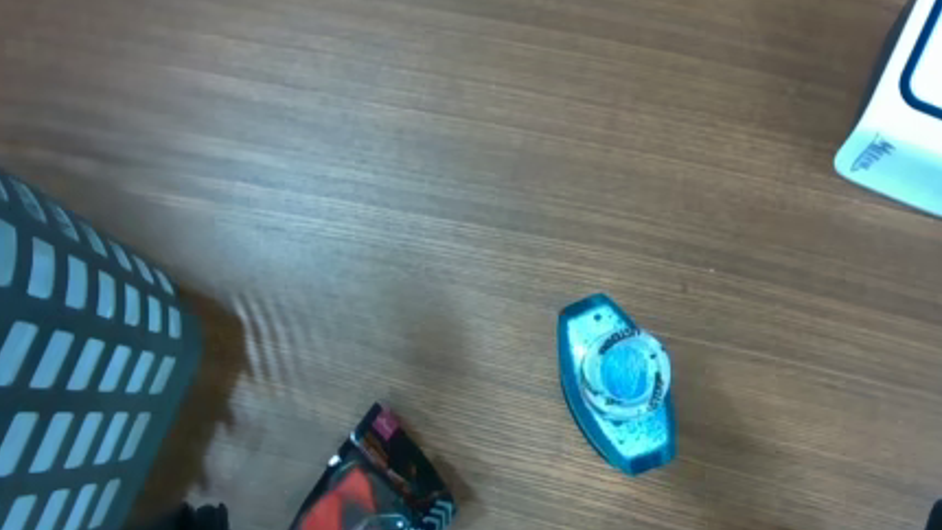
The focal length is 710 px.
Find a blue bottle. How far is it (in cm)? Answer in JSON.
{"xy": [616, 366], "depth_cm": 24.6}
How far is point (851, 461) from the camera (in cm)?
40.8
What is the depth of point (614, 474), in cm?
40.9
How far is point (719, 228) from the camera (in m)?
0.439
